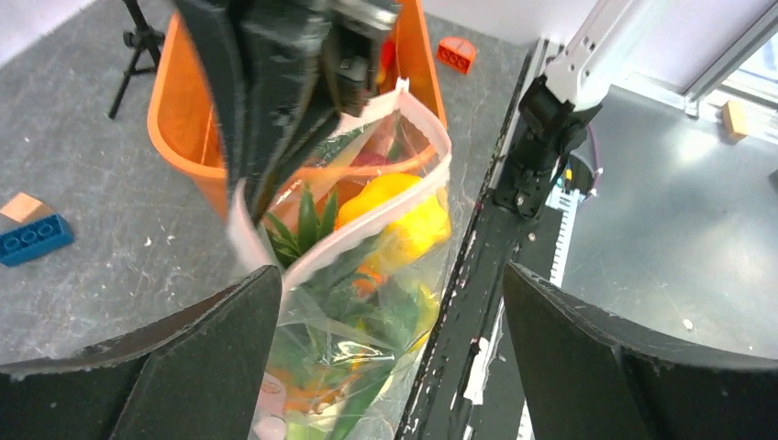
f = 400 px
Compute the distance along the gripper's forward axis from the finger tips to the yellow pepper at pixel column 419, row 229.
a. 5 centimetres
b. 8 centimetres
b
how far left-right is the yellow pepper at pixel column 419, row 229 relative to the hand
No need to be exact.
2 centimetres to the right
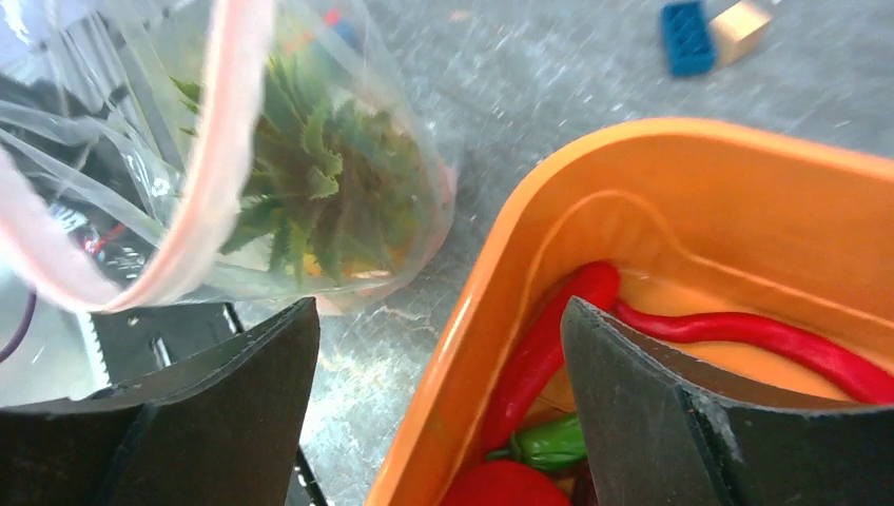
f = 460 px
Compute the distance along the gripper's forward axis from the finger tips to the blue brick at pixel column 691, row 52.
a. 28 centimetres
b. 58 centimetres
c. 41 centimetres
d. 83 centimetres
a
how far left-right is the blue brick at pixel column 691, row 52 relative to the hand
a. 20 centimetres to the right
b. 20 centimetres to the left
a
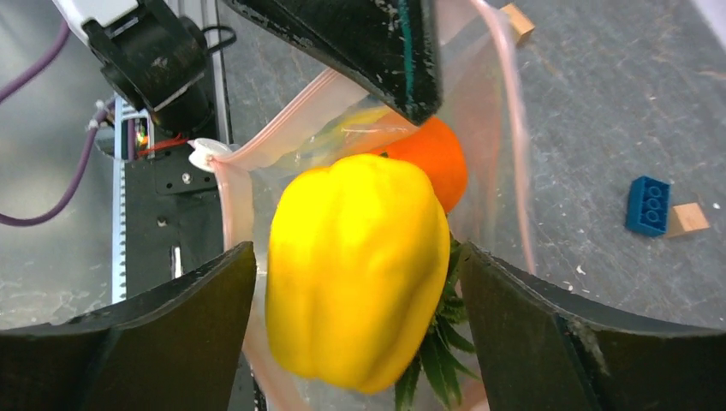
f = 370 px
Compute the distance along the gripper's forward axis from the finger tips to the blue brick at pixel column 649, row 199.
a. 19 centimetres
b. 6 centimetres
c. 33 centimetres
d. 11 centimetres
a
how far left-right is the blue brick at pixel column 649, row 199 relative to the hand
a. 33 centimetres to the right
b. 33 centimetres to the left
a
